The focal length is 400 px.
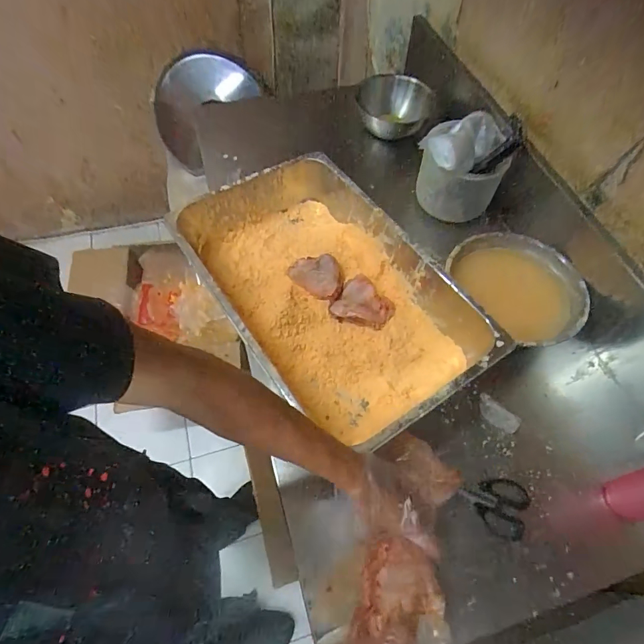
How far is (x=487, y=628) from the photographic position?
48.0 cm

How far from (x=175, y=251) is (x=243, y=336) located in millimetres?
1001

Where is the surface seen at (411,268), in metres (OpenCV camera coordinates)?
(0.157, -0.094, 0.699)

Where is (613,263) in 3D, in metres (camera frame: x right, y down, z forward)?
(0.482, -0.096, 0.645)

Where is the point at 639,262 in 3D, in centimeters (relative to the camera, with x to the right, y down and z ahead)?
(49.2, -9.2, 60.5)

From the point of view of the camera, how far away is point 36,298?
0.250 meters

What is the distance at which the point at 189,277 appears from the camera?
1.528 m

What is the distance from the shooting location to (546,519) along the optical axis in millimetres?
543

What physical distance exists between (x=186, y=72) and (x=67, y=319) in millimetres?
1720

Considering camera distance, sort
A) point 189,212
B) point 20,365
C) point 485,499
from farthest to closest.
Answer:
point 189,212, point 485,499, point 20,365

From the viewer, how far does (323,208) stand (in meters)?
0.849

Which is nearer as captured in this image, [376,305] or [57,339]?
[57,339]

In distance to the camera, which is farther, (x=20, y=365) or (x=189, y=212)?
(x=189, y=212)

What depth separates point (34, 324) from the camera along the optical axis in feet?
0.846

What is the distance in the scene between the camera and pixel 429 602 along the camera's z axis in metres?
0.430

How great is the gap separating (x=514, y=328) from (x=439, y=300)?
5.92 inches

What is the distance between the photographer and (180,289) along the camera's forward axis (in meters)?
1.562

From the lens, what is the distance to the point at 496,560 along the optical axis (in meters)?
0.516

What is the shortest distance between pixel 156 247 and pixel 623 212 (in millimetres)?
1351

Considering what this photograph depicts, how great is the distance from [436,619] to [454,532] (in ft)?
0.416

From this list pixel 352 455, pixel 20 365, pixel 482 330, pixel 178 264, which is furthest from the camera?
pixel 178 264

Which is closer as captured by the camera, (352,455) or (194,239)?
(352,455)

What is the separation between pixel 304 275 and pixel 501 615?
1.872 feet
